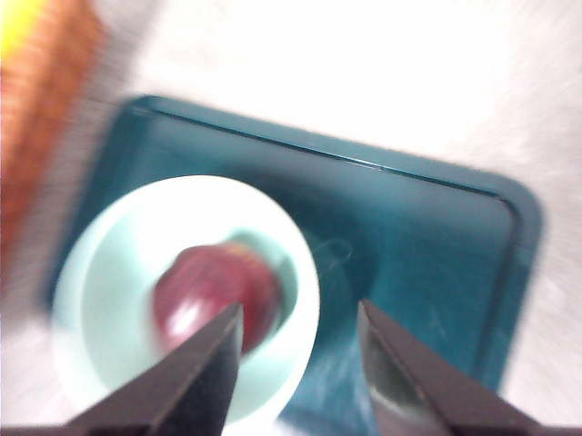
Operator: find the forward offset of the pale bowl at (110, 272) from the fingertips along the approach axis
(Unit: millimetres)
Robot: 81 millimetres
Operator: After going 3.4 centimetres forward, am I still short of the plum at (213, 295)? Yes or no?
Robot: yes
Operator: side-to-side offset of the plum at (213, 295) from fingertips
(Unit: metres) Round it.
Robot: left: 0.04 metres
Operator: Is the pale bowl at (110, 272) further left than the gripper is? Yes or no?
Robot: yes
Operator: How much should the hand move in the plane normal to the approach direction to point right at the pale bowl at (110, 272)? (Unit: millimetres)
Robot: left: 96 millimetres; down: 30 millimetres
